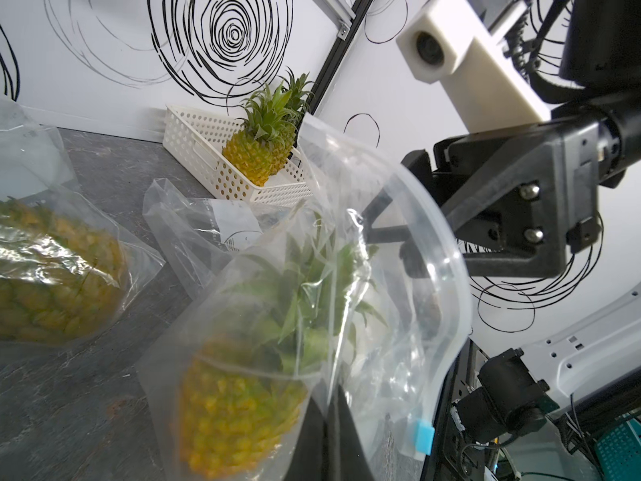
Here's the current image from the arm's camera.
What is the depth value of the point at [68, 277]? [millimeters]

Roughly 198 millimeters from the viewpoint.

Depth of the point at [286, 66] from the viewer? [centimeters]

Approximately 71.8 centimeters.

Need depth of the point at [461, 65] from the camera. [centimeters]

About 14.2 centimeters from the camera.

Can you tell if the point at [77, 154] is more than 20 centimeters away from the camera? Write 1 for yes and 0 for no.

1

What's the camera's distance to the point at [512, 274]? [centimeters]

About 13.6 centimeters.

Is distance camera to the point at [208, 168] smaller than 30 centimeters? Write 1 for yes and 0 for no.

0

